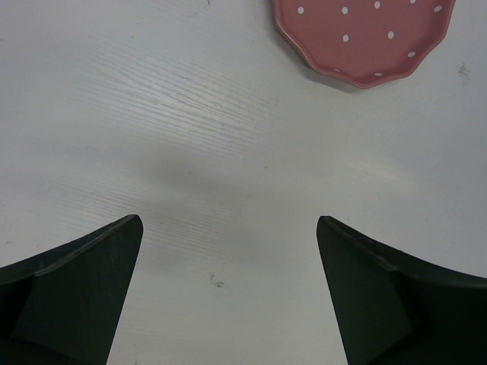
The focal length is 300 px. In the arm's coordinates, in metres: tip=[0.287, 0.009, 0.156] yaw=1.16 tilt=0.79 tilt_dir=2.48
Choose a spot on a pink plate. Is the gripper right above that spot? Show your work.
Pink plate: at (366, 43)
Where the gripper would land: (199, 186)
Gap right in the image ≈ 0.160 m
Gap up in the image ≈ 0.138 m
Image right, in the arm's axes = (cos(yaw), sin(yaw)) = (cos(1.16), sin(1.16)) = (0.399, 0.917)
Image up, in the arm's axes = (-sin(yaw), cos(yaw)) = (-0.917, 0.399)
Move = gap right * image right + gap up * image up = 0.160 * (0.399, 0.917) + 0.138 * (-0.917, 0.399) = (-0.063, 0.202) m
Target = tip + move = (0.287, 0.009) + (-0.063, 0.202) = (0.224, 0.211) m
Length of the move = sqrt((-0.063)^2 + 0.202^2) = 0.212 m
Lined up (within 0.02 m)? 0.212 >= 0.02, so no
